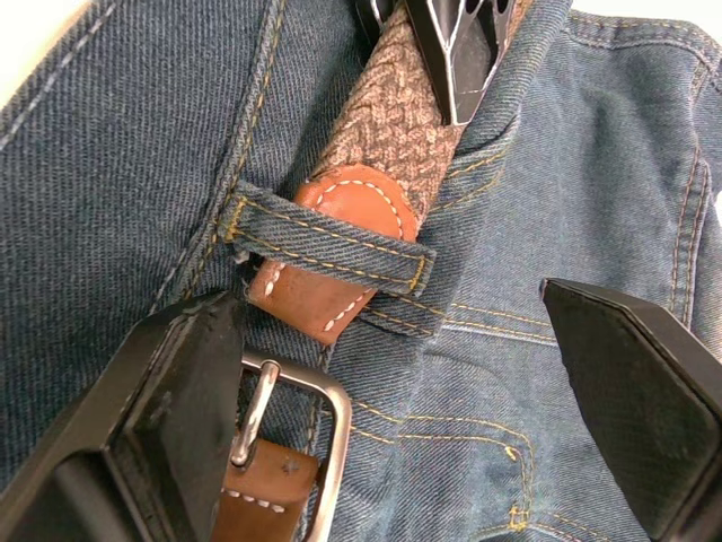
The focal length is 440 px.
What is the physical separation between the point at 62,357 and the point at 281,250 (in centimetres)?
4.7

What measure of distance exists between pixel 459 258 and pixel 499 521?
0.089 meters

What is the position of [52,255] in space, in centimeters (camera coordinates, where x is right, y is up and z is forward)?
(-5.8, 0.2, 8.2)

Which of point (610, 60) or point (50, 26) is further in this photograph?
point (610, 60)

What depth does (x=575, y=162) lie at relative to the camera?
0.565 ft

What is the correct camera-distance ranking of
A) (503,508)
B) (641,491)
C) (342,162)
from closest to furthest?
1. (641,491)
2. (342,162)
3. (503,508)

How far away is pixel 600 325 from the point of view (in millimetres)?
79

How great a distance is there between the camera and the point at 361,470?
4.20 inches

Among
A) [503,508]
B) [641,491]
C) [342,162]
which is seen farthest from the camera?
[503,508]

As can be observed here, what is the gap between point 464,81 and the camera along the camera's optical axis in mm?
104

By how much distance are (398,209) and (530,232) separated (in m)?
0.078

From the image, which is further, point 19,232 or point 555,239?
point 555,239

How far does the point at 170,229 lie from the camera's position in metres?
0.093

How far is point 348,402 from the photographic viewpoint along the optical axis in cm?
9.9

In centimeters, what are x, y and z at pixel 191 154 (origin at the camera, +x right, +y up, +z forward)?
(-3.6, 2.4, 9.4)

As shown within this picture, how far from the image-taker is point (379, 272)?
9.7 cm

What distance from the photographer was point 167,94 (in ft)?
0.299

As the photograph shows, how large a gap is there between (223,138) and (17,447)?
71 mm

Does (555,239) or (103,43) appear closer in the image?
(103,43)

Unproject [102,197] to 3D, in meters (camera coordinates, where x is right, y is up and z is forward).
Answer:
(-0.051, 0.014, 0.087)

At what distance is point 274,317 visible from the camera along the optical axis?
0.107 metres

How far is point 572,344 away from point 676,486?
3.2 centimetres

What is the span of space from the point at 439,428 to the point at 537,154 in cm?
10.4
